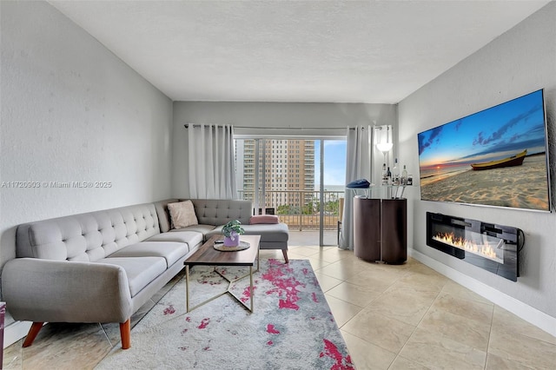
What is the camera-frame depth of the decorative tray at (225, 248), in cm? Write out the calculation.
Opposite edges: (213, 246), (250, 246)
Real size parallel to the image plane ~ 38.3 cm
Size in pixels = 250 - 213 = 37 px
Focal length ~ 240 px
Distance = focal length * real size / size in pixels = 240 * 38.3 / 37 = 248.4 cm
